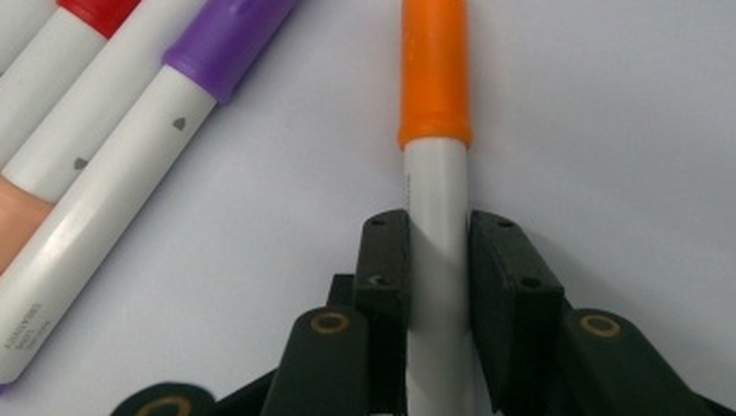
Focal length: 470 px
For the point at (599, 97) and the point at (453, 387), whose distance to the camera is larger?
point at (599, 97)
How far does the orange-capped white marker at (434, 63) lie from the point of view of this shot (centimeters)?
11.1
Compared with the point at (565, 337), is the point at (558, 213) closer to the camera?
No.
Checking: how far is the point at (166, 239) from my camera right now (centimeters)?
11.9
